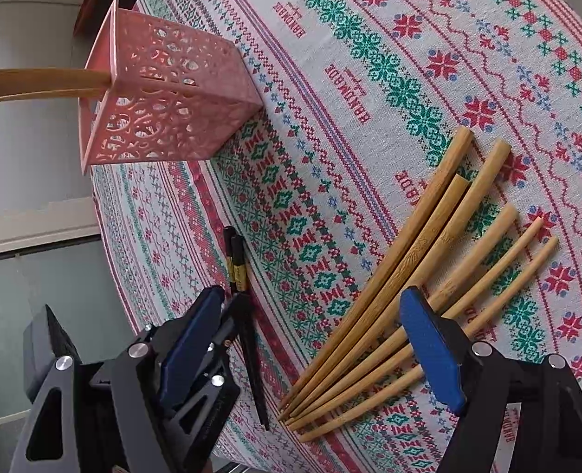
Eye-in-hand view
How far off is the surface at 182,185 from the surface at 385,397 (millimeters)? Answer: ~228 mm
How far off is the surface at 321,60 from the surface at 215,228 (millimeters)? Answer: ~143 mm
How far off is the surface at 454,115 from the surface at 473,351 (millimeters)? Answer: ~98 mm
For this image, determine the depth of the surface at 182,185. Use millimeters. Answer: ~239 mm
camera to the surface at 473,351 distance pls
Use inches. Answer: ~2.7 in
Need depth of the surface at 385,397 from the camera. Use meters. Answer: ~0.147 m
